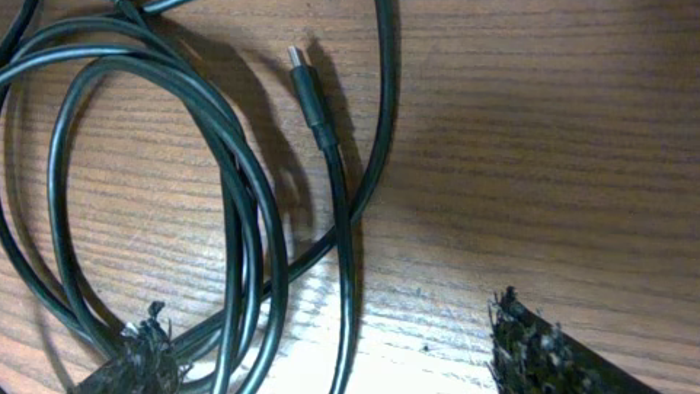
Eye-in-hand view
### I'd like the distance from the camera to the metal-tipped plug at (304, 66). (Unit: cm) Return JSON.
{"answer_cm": 14.1}

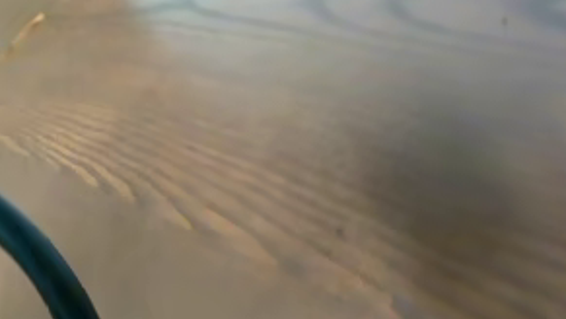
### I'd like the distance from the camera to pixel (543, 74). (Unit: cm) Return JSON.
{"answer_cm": 41.5}

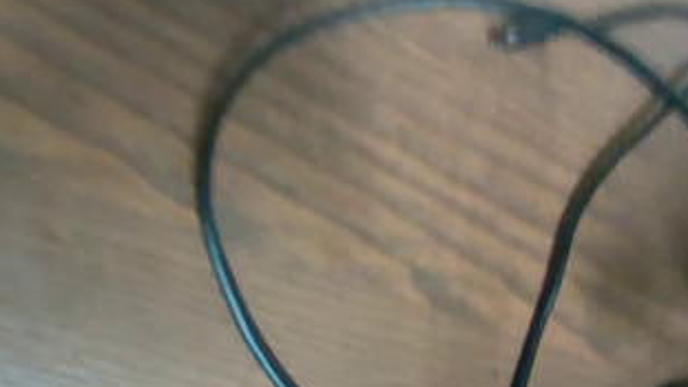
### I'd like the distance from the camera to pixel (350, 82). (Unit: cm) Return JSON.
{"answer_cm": 25.7}

